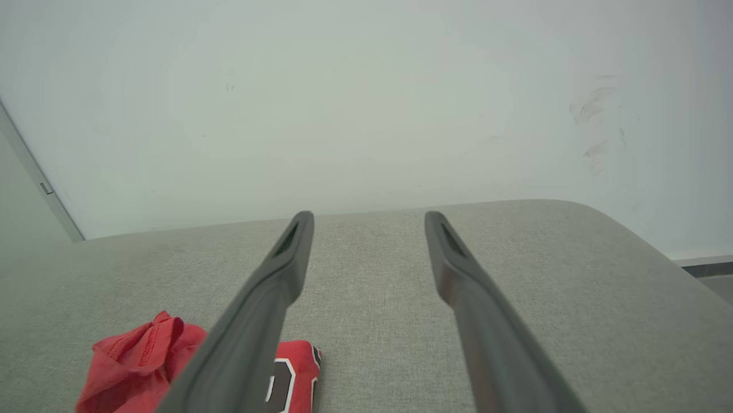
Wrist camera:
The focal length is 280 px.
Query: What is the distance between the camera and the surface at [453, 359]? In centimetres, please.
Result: about 22.4 centimetres
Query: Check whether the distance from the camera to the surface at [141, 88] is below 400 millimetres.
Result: no
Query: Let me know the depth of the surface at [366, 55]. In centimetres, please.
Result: about 54.7 centimetres
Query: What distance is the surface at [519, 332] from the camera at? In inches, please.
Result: about 2.5 inches
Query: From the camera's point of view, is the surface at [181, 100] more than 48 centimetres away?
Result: yes
